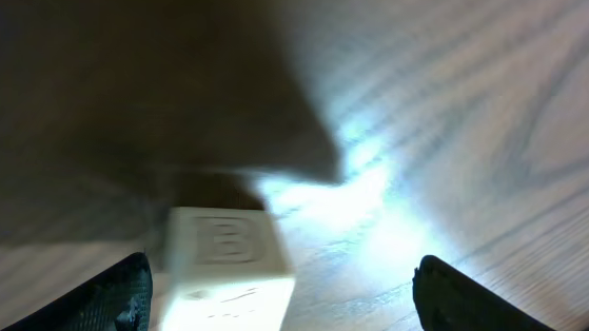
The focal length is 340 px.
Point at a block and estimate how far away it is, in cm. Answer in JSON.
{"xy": [231, 272], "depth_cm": 8.4}
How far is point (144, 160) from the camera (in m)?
0.095
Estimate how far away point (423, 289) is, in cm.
9.1
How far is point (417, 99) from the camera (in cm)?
10.7
